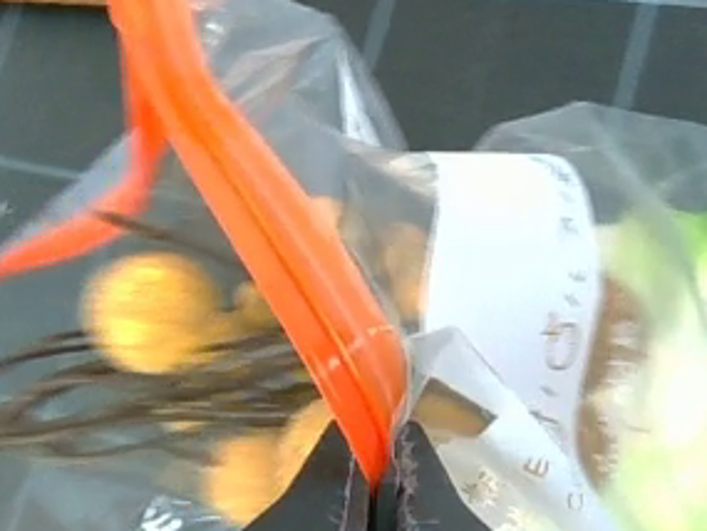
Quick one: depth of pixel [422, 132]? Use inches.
15in.
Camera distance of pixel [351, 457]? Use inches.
I'd say 5in.
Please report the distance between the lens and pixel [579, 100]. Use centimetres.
About 36cm from the camera.
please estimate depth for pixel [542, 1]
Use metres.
About 0.38m from the camera.
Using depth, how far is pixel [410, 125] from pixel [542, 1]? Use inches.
Roughly 3in.
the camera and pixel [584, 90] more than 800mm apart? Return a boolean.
false
